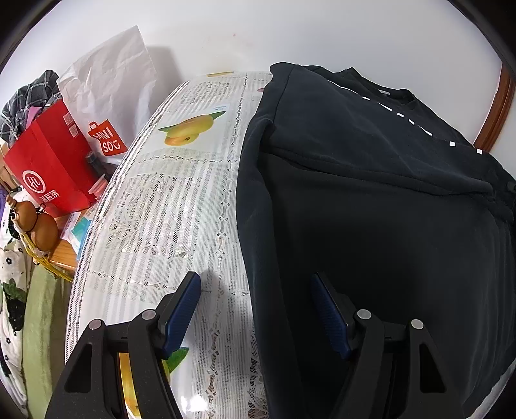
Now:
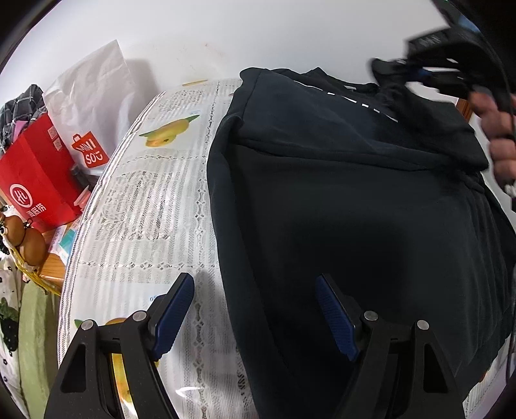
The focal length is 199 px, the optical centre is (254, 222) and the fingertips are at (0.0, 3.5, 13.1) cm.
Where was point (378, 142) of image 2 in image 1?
[414, 162]
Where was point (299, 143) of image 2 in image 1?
[335, 158]
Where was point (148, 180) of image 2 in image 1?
[165, 184]
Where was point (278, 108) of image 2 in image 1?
[312, 113]
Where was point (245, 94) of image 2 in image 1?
[276, 92]
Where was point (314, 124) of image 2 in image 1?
[350, 135]
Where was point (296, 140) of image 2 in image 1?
[331, 154]
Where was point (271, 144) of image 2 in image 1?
[305, 157]
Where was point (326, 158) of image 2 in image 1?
[363, 177]
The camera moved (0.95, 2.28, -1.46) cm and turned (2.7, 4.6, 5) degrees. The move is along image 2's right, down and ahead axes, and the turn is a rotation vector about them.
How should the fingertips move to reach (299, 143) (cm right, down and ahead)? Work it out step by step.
Same point in image 1: (335, 158)
Lens distortion: noticeable, but triangulation still works here
Without the rotation = (335, 158) rotated by (-2.7, -4.6, -5) degrees = (311, 164)
Parallax in y = 164 − 143 = 21 px
Pixels from centre = 164 − 222 = -58 px
Depth = (focal length × move down − pixels from centre × move ahead) ÷ parallax = (199 × 2.28 − (-58) × (-1.46)) ÷ 21 = (453.72 − 84.68) ÷ 21 = 369.04 ÷ 21 = 17.6 cm
Right of the camera ≈ 4.3 cm
Down from the camera ≈ -7.5 cm
Offset = (right, down, depth) − fingertips = (4.3, -7.5, 17.6) − (0.0, 3.5, 13.1) = (4.3, -11.0, 4.5) cm
Between the fingers? no
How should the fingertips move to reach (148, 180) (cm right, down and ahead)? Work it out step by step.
Same point in image 1: (165, 184)
Lens distortion: too large to triangulate
Depth by eye ≈ 17.4 cm
Right of the camera ≈ -10.5 cm
Down from the camera ≈ -4.1 cm
Offset = (right, down, depth) − fingertips = (-10.5, -4.1, 17.4) − (0.0, 3.5, 13.1) = (-10.5, -7.6, 4.3) cm
Between the fingers? no
